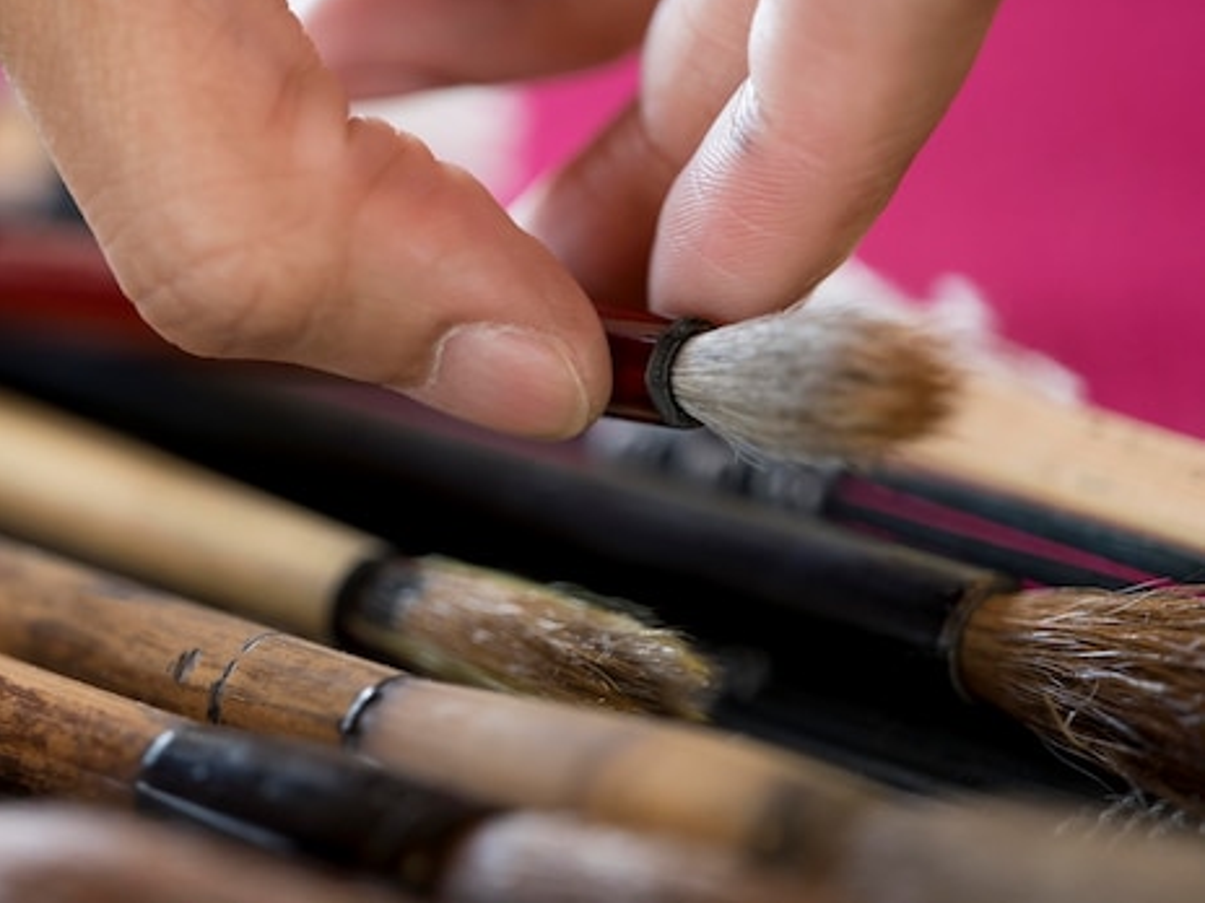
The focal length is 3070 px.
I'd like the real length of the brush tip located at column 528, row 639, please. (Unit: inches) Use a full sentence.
Taking its longest dimension, the brush tip located at column 528, row 639 measures about 1.4 inches.

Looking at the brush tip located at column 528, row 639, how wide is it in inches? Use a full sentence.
A grasp on the brush tip located at column 528, row 639 requires a jaw opening of about 0.4 inches.

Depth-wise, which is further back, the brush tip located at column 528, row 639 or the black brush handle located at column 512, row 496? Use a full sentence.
Depth comparison of the brush tip located at column 528, row 639 and the black brush handle located at column 512, row 496: the farther is the black brush handle.

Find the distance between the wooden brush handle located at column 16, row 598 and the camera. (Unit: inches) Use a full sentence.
The picture puts the wooden brush handle located at column 16, row 598 at a depth of 12.2 inches.

